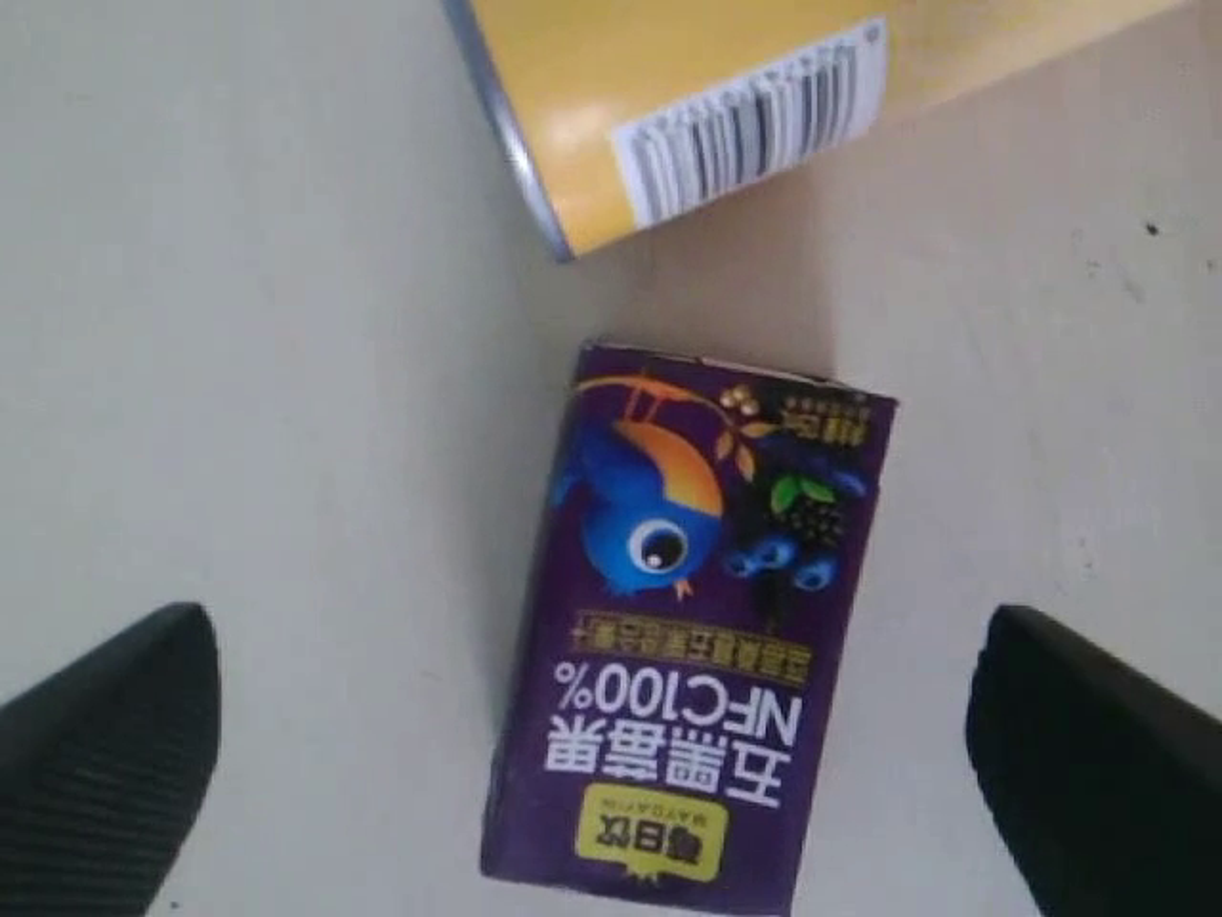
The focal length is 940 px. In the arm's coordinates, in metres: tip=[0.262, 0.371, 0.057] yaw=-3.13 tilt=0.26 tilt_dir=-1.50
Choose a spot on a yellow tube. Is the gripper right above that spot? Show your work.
Yellow tube: at (764, 98)
Spot straight below the gripper: (604, 614)
Error right in the image ≈ 0.019 m
Error up in the image ≈ 0.073 m
Image right, in the arm's axes = (cos(yaw), sin(yaw)) = (cos(-3.13), sin(-3.13)) = (-1.000, -0.012)
Image up, in the arm's axes = (-sin(yaw), cos(yaw)) = (0.012, -1.000)
Move = error right × image right + error up × image up = 0.019 × (-1.000, -0.012) + 0.073 × (0.012, -1.000) = (-0.018, -0.073) m
New position = tip + move = (0.262, 0.371) + (-0.018, -0.073) = (0.244, 0.298) m
Length of the move = √((-0.018)² + (-0.073)²) = 0.075 m
Lined up (within 0.02 m)? 0.075 ≥ 0.02, so no
